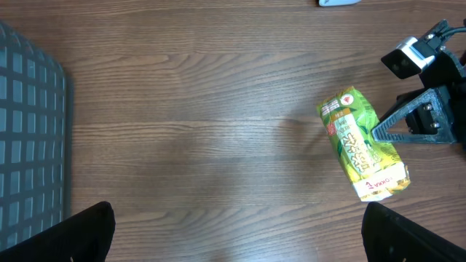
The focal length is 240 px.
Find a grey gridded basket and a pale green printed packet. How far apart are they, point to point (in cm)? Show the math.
Grey gridded basket: at (36, 88), depth ~ 32.8 cm
Pale green printed packet: at (374, 167), depth ~ 26.1 cm
Offset across the image ~ 44.5 cm
Depth offset = 32.8 - 26.1 = 6.7 cm
Distance = sqrt(offset across the image**2 + depth offset**2) = sqrt(44.5**2 + 6.7**2) = 45.0 cm
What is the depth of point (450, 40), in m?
0.46
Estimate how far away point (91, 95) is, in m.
0.43
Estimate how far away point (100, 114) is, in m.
0.43
